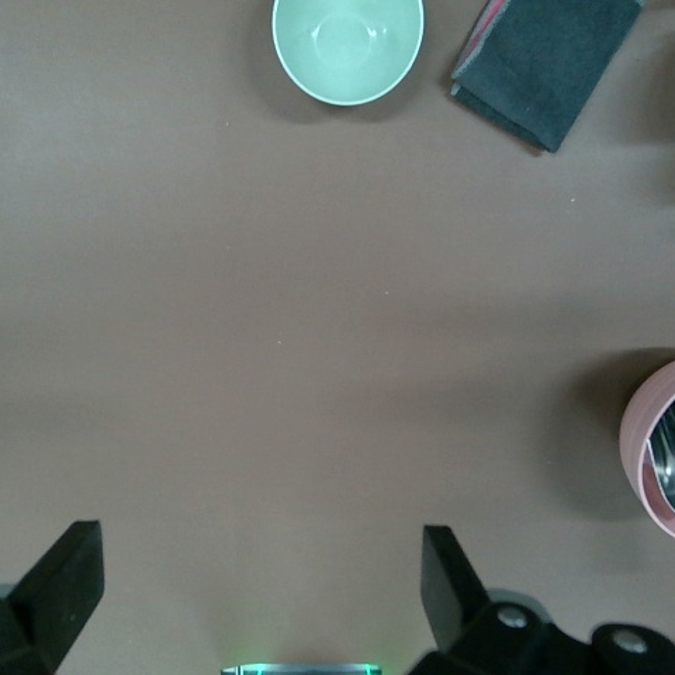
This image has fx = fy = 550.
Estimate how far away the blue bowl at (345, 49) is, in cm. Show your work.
Actual size ≈ 11.6 cm
Edges: (277, 52), (416, 52)
Apparent size = 416 - 277 = 139 px
Depth = focal length · actual size / apparent size = 550 · 11.6 / 139 = 45.9 cm
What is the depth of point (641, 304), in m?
0.550
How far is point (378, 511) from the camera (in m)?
0.609
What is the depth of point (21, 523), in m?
0.610
